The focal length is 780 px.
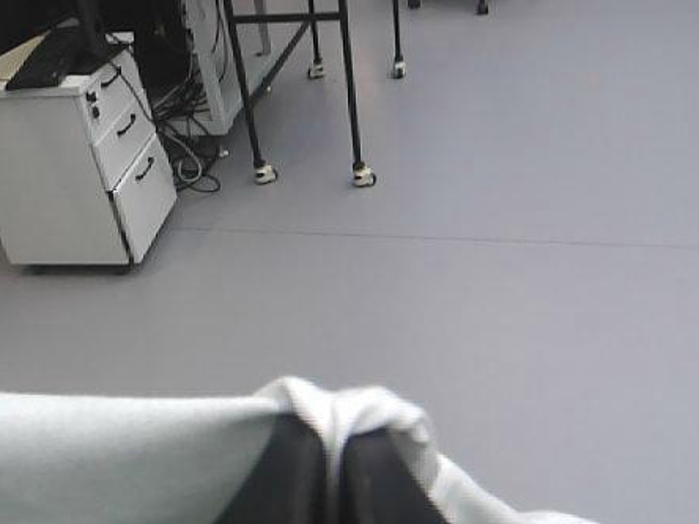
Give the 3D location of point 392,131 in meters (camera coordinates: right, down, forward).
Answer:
(0.147, -0.445, 2.651)

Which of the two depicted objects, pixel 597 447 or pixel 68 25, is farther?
pixel 68 25

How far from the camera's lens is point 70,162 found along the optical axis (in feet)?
6.583

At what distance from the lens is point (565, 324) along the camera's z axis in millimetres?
1763

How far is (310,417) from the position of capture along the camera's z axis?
0.110m

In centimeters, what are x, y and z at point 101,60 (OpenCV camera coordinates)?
(-64.7, -52.6, 201.5)

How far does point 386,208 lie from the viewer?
2259 millimetres

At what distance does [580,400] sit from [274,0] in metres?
2.369

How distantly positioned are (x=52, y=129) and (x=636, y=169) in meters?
1.598

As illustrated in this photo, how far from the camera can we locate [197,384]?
1.752 metres

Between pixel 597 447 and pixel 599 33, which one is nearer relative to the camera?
pixel 597 447

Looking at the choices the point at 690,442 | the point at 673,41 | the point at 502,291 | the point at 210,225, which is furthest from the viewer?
the point at 673,41

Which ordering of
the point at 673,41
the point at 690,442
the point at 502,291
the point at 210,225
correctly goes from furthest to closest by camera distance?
the point at 673,41 > the point at 210,225 > the point at 502,291 > the point at 690,442

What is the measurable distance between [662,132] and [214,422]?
8.240ft

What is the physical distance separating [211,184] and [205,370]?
899 millimetres

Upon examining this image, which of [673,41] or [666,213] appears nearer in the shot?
[666,213]

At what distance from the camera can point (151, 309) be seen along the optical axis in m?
2.014

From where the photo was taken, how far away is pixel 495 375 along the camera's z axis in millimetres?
1656

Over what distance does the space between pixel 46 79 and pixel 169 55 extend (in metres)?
0.755

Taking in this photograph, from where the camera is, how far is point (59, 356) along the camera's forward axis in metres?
1.903

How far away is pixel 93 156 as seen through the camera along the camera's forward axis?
1.984 meters

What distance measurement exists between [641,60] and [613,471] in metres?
1.865

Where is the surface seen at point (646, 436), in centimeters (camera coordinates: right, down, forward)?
(55.3, 32.6, 148.4)
